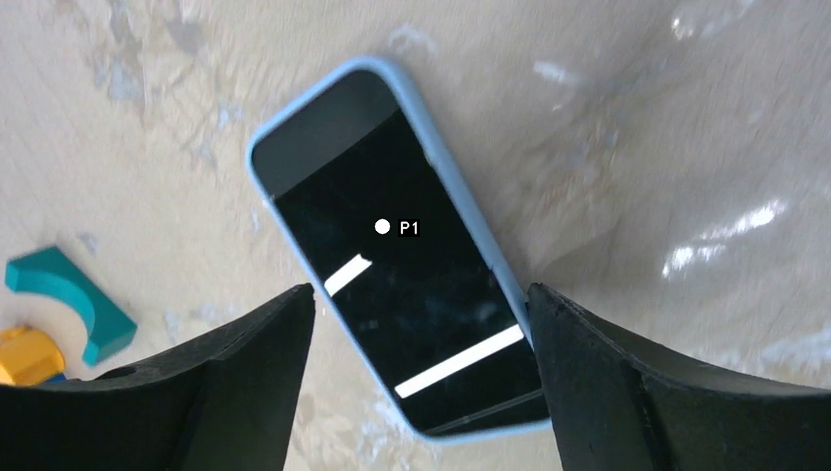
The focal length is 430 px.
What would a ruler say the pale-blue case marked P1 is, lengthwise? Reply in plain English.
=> I'd put the pale-blue case marked P1 at 15.2 cm.
